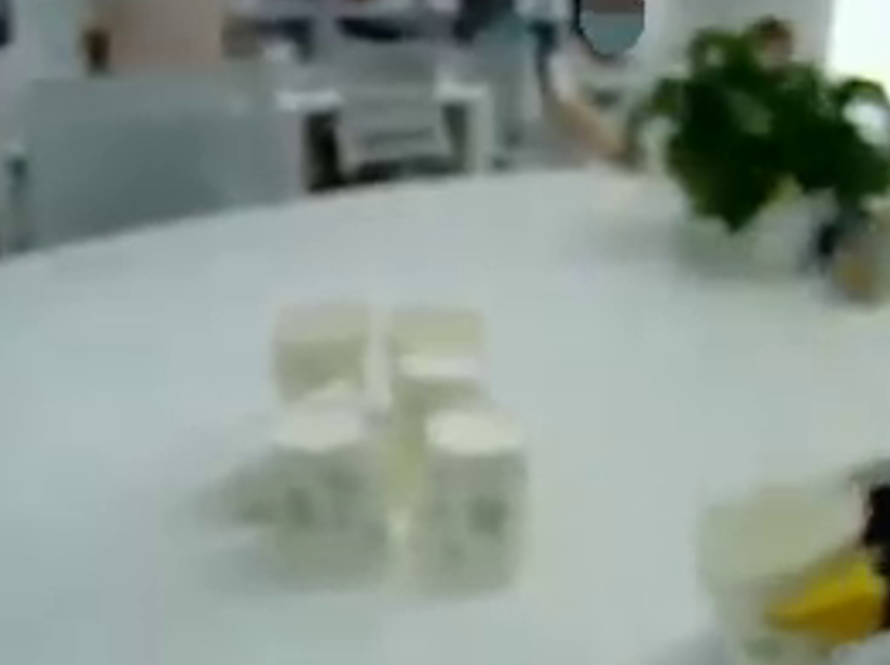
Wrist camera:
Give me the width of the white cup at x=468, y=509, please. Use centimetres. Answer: The white cup at x=468, y=509: about 5 centimetres.
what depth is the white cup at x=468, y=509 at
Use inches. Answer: Around 14 inches.
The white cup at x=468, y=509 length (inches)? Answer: 4 inches.
